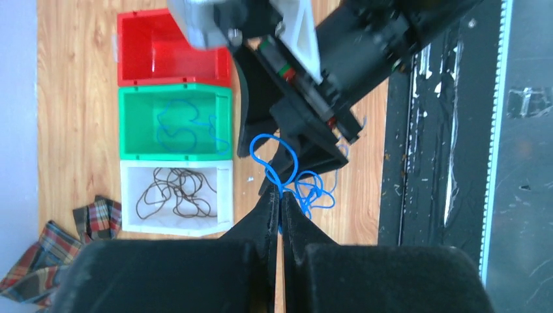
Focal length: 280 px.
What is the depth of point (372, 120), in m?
0.462
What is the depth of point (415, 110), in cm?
45.0
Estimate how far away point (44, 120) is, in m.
0.588
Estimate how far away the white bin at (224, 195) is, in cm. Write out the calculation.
Physical size ~ 18.6 cm
Opposite edges: (121, 198), (233, 198)
Size in the image = 233 - 121 = 112 px
Depth = focal length * physical size / size in the image = 280 * 18.6 / 112 = 46.5 cm
